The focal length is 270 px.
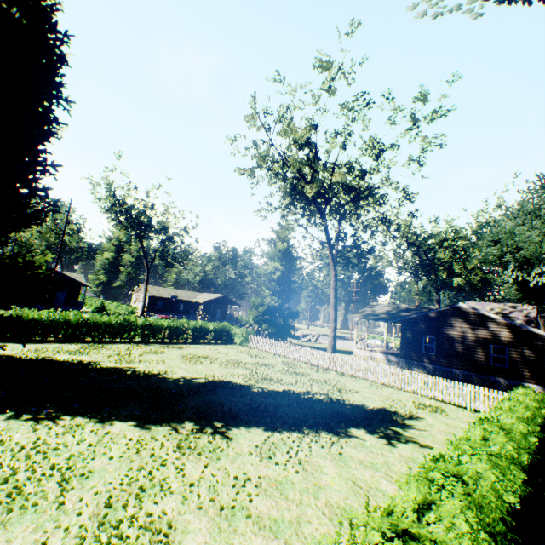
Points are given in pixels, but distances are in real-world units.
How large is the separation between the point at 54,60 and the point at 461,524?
72.9 ft

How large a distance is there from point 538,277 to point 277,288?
25554 mm

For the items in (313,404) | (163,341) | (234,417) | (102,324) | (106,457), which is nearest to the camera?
(106,457)

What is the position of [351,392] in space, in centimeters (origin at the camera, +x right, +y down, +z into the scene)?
(450, 688, 1557)

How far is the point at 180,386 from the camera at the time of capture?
517 inches

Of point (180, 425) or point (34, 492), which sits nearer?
point (34, 492)

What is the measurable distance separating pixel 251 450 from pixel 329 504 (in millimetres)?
2679

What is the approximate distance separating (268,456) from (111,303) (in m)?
47.9

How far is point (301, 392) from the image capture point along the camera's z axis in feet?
47.4

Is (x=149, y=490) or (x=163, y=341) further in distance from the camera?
(x=163, y=341)

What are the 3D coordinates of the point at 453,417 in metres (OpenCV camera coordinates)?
(8.86, 7.11, 13.34)

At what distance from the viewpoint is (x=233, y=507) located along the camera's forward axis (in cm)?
557

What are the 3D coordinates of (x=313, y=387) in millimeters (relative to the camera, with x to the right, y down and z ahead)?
(2394, 6689, 15797)

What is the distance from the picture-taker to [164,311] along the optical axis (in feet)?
195

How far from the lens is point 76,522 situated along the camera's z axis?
473 cm

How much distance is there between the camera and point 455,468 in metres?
4.74

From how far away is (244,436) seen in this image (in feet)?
28.8

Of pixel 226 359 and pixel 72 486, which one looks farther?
pixel 226 359

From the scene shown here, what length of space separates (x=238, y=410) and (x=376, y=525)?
28.4 feet

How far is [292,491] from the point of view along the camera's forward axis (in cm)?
631

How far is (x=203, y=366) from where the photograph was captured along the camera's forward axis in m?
17.8

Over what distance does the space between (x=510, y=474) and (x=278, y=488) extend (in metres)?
4.64

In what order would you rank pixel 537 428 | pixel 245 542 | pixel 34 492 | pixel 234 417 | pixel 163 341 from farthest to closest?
pixel 163 341
pixel 234 417
pixel 537 428
pixel 34 492
pixel 245 542
